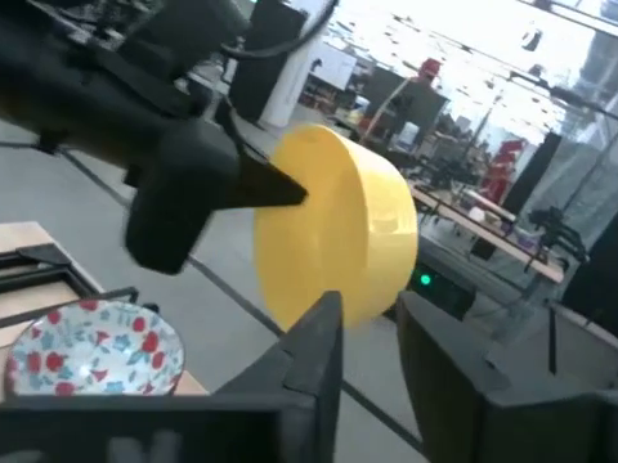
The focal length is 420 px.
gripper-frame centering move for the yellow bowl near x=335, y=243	0.8 cm left, 3.6 cm down
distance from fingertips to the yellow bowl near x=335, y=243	13.8 cm
